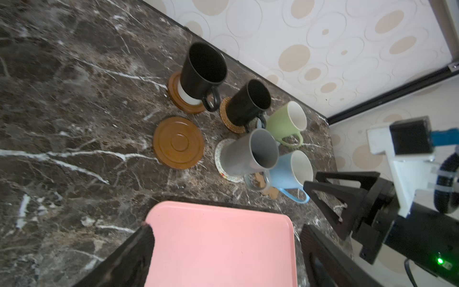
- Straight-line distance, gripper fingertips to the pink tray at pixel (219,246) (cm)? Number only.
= 28.2
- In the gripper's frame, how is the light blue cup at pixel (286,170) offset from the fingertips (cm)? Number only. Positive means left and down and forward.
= (-14.1, 13.4, 24.6)
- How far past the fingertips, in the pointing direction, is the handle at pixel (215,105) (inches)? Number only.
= 10.6
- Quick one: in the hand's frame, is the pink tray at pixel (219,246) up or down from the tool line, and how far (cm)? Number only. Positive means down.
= 24.0
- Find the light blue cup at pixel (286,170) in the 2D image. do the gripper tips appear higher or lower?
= lower
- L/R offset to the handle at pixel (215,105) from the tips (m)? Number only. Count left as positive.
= 0.020
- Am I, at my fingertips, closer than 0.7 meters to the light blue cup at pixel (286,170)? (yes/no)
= yes
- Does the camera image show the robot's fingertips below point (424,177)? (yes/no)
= yes
